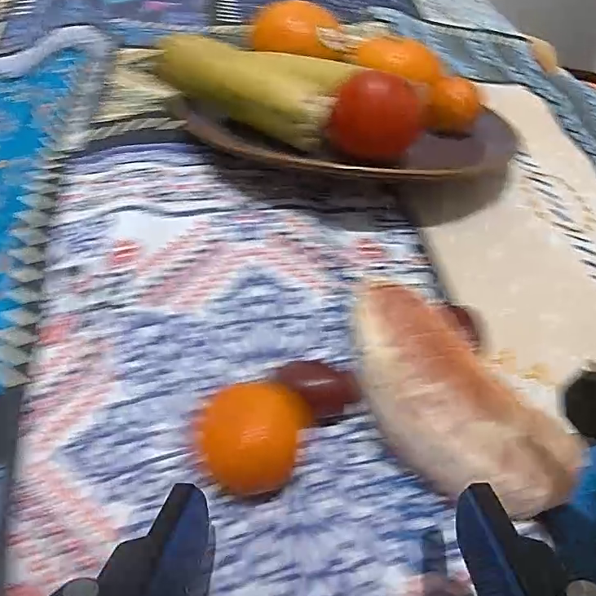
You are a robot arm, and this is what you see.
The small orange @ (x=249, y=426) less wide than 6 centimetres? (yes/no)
Yes
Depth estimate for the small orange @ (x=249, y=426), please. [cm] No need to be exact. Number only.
14
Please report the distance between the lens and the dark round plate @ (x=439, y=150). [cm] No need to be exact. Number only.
27
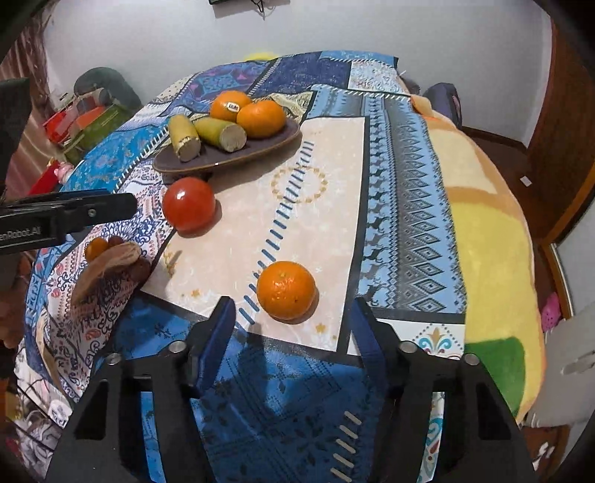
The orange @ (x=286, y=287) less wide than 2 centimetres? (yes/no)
No
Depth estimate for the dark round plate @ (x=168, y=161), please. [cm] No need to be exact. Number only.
25
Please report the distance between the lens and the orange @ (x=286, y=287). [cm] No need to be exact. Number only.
13
